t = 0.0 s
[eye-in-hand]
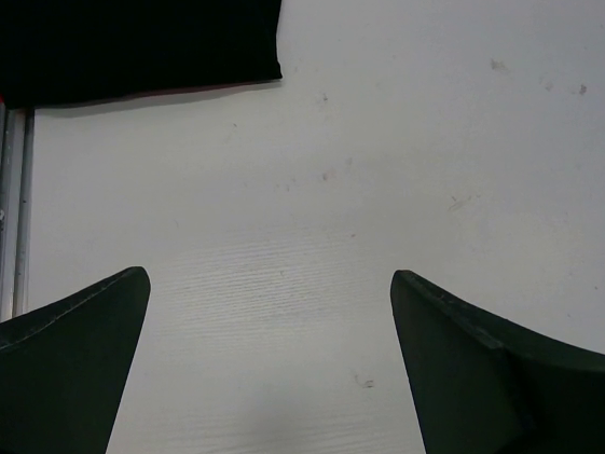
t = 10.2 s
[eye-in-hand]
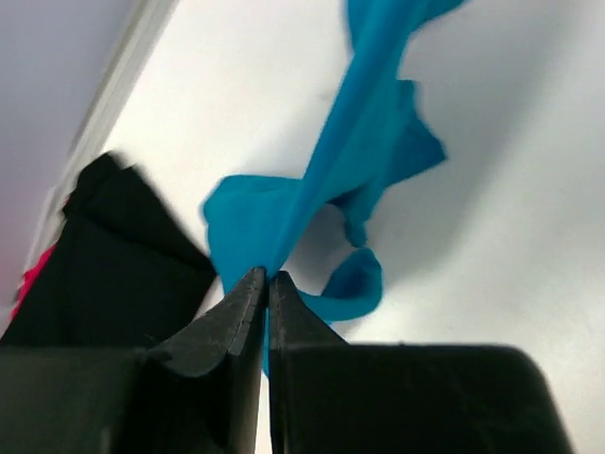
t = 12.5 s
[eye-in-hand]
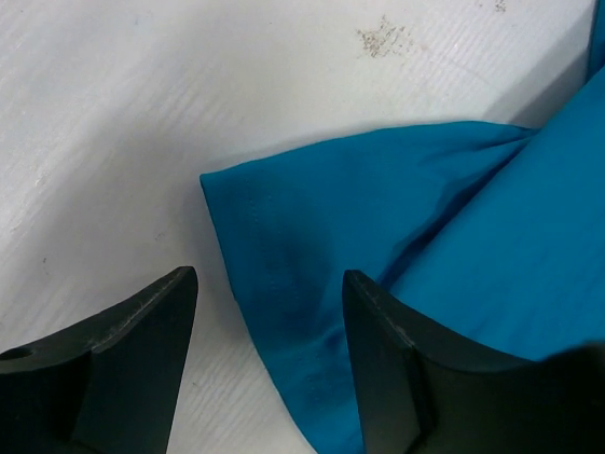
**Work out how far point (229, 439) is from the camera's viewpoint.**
0.167 m

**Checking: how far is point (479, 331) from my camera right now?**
0.197 m

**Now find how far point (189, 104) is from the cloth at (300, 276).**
0.076 m

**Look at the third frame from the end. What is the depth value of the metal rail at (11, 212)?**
0.380 m

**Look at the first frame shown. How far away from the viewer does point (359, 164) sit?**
0.410 m

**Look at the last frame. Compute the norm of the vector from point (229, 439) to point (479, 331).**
0.121 m

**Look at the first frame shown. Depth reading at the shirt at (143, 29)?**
0.381 m

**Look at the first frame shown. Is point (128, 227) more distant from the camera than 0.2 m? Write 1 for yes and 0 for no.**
1

